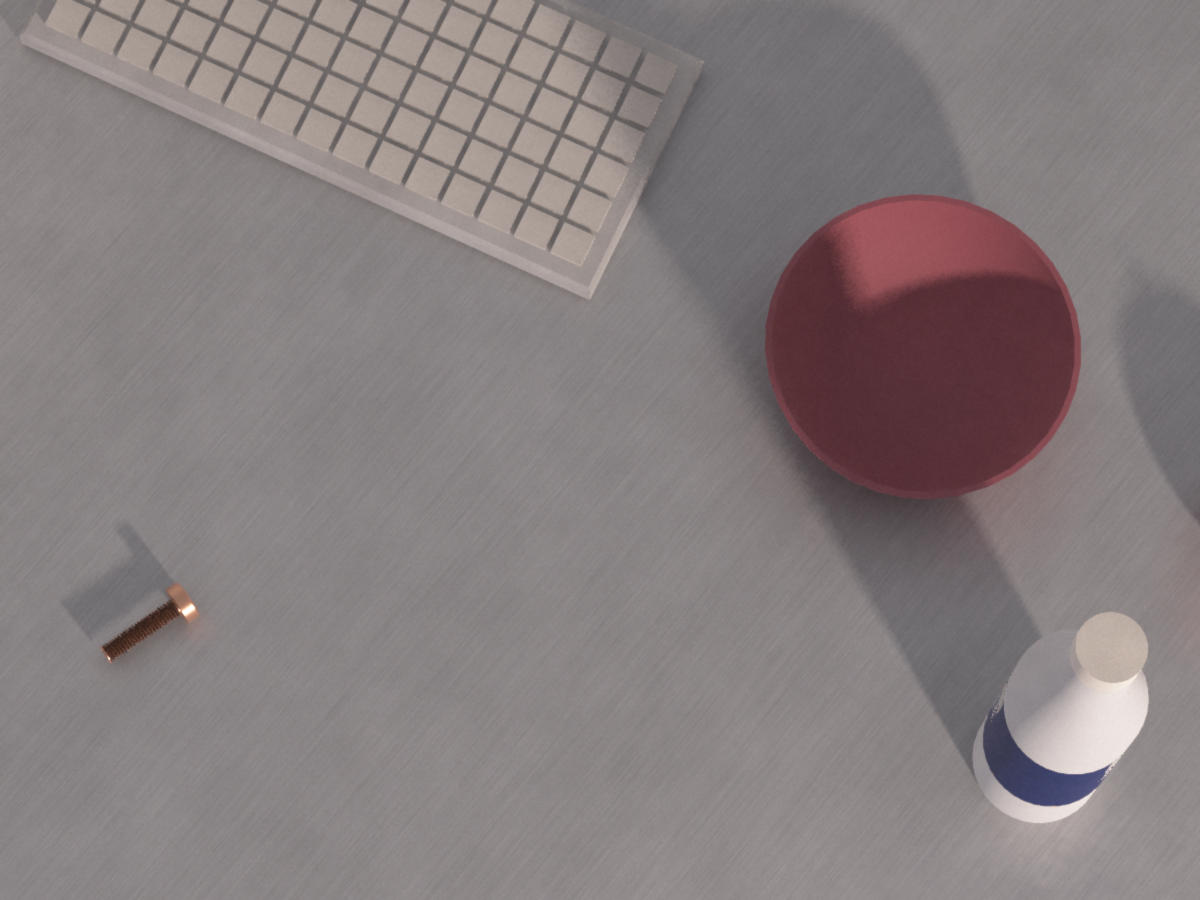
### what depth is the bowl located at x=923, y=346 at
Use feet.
Approx. 6.7 feet

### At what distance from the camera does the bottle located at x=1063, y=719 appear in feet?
Approx. 6.1 feet

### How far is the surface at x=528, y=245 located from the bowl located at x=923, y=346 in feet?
Approx. 0.6 feet

